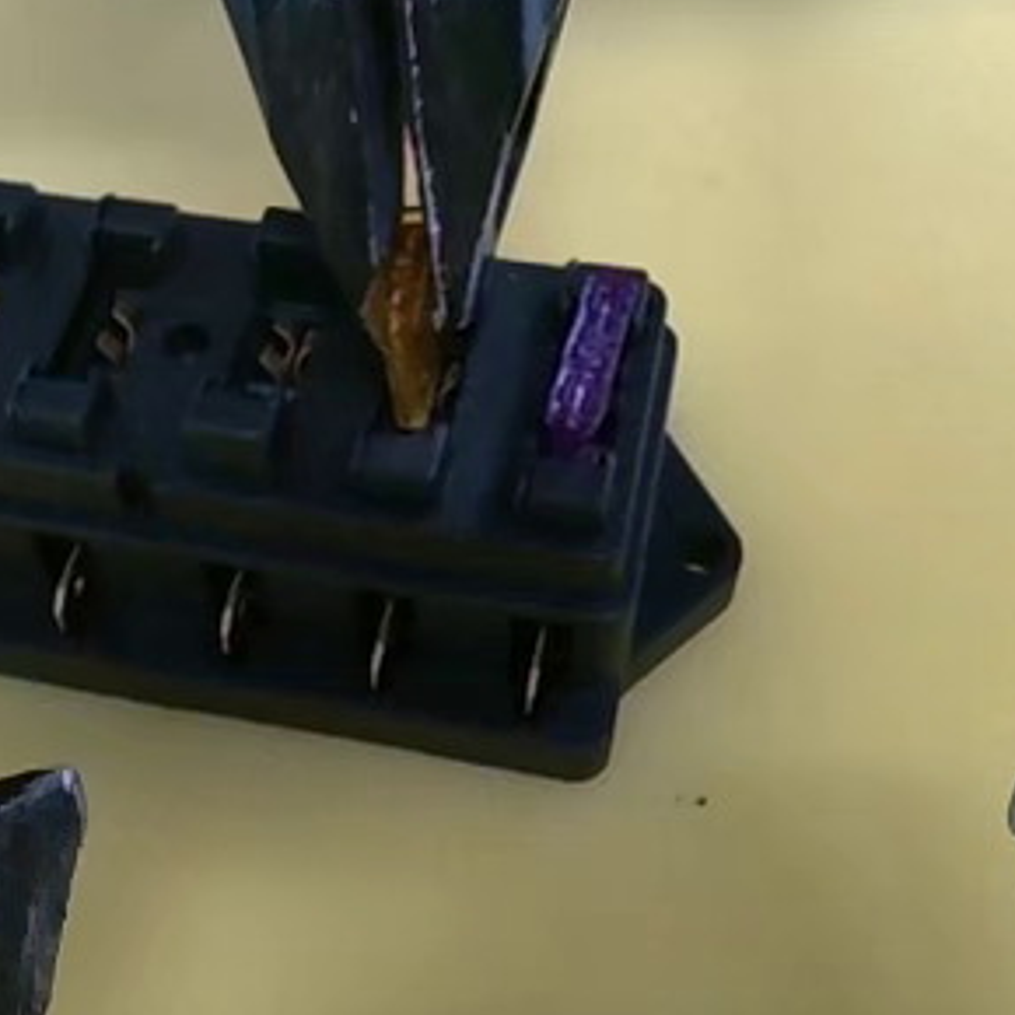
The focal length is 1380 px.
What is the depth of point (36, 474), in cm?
12.6
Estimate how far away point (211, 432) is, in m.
0.12
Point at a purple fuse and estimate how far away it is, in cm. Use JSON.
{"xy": [614, 292], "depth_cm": 12.3}
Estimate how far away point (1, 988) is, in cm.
8.7
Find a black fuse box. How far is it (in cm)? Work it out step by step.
Pixel: (54, 439)
Opposite edges: (177, 706), (268, 214)
Size in pixels = √((268 - 177)² + (706 - 214)²) = 500 px
Physical size ≈ 4.8 cm
Distance = focal length · physical size / size in pixels = 1380 · 4.8 / 500 = 13.2 cm
